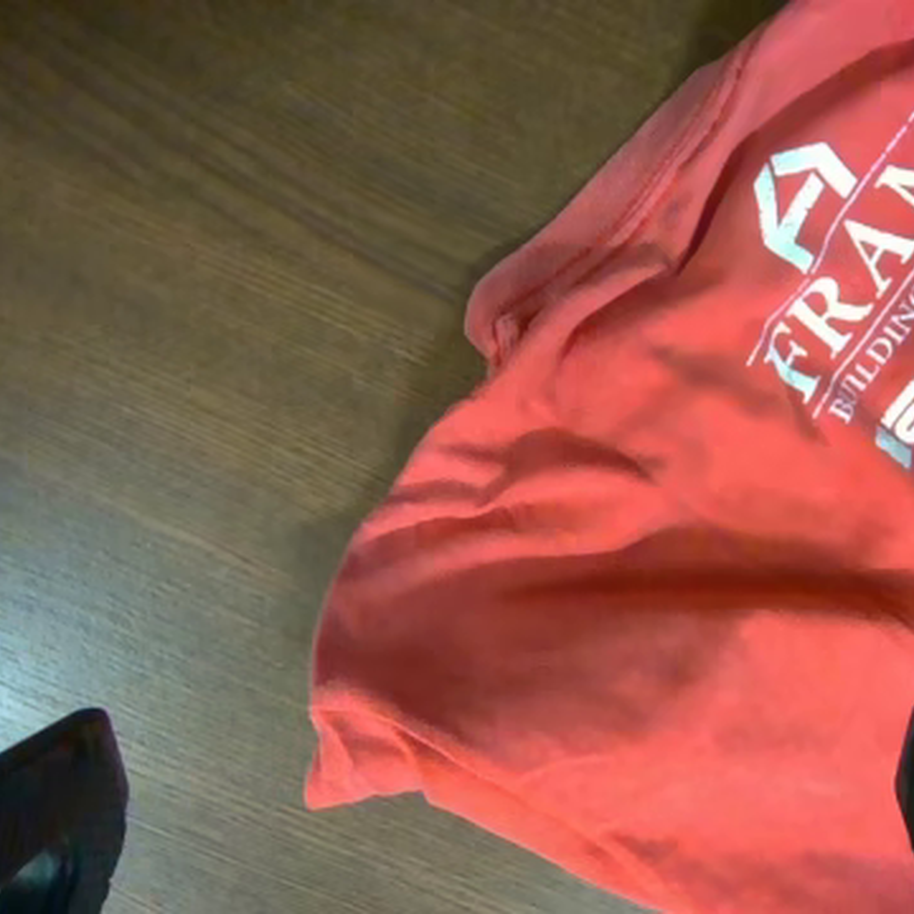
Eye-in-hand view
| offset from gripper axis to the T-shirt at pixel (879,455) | 0.114 metres right and 0.040 metres down |
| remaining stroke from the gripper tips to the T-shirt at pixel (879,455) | 0.161 metres |
